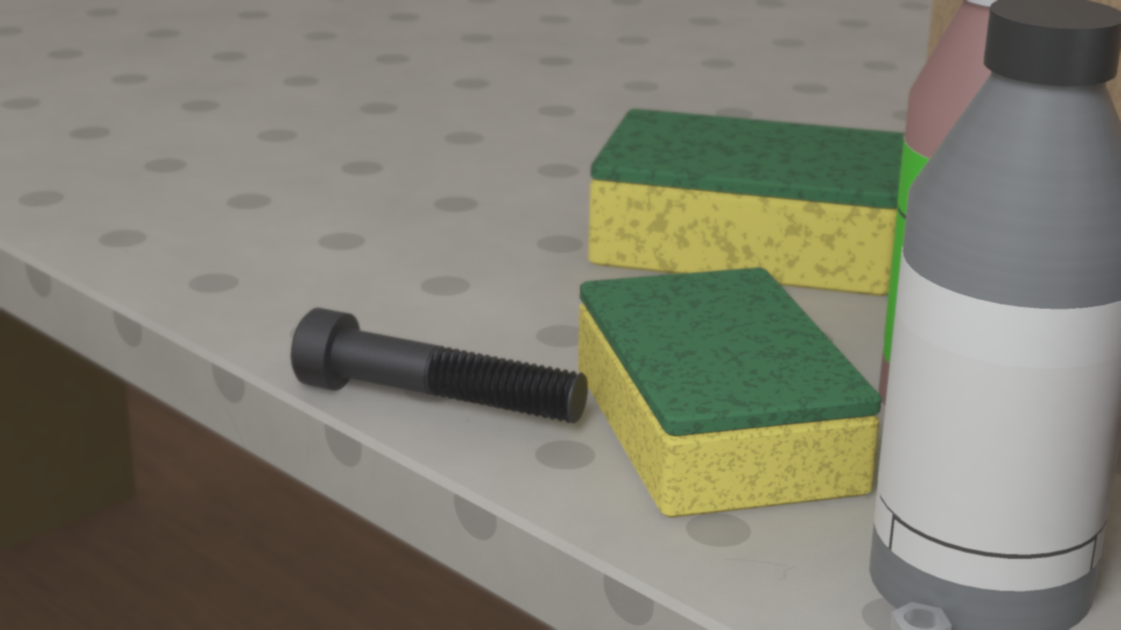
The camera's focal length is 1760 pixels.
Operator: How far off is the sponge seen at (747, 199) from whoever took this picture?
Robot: 0.626 m
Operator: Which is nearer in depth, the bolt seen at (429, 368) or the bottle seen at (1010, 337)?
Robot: the bottle
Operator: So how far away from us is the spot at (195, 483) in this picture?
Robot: 2.379 m
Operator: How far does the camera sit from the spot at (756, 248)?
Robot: 0.632 m
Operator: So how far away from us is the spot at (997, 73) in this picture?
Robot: 0.399 m
